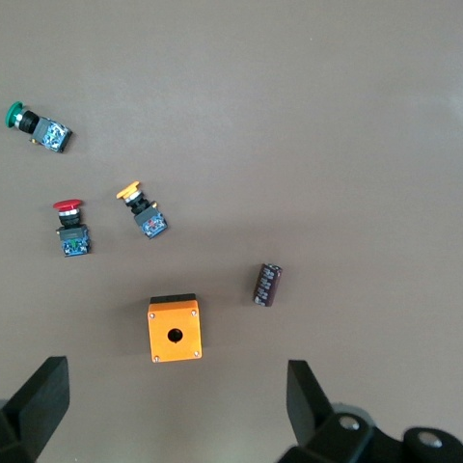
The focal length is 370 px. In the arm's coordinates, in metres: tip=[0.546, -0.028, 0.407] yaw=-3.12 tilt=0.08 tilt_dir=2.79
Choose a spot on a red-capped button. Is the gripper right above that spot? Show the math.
Red-capped button: pixel (67, 204)
Where the gripper would land: (176, 233)
Gap right in the picture ≈ -0.152 m
Gap up in the picture ≈ 0.049 m
Picture right, in the arm's axes = (cos(yaw), sin(yaw)) = (cos(-3.12), sin(-3.12)) = (-1.000, -0.022)
Picture up, in the arm's axes = (-sin(yaw), cos(yaw)) = (0.022, -1.000)
Move = gap right · picture right + gap up · picture up = -0.152 · (-1.000, -0.022) + 0.049 · (0.022, -1.000) = (0.153, -0.046) m
Goal = tip + move = (0.546, -0.028) + (0.153, -0.046) = (0.699, -0.074) m
Length of the move = √(0.153² + (-0.046)²) = 0.160 m
Lined up (within 0.02 m)? 0.160 ≥ 0.02, so no
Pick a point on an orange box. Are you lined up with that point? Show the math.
Orange box: pixel (175, 330)
Where the gripper would land: (176, 233)
Gap right in the picture ≈ -0.006 m
Gap up in the picture ≈ -0.136 m
Picture right, in the arm's axes = (cos(yaw), sin(yaw)) = (cos(-3.12), sin(-3.12)) = (-1.000, -0.022)
Picture up, in the arm's axes = (-sin(yaw), cos(yaw)) = (0.022, -1.000)
Move = gap right · picture right + gap up · picture up = -0.006 · (-1.000, -0.022) + (-0.136) · (0.022, -1.000) = (0.003, 0.136) m
Goal = tip + move = (0.546, -0.028) + (0.003, 0.136) = (0.549, 0.108) m
Length of the move = √(0.003² + 0.136²) = 0.136 m
Lined up (within 0.02 m)? 0.136 ≥ 0.02, so no
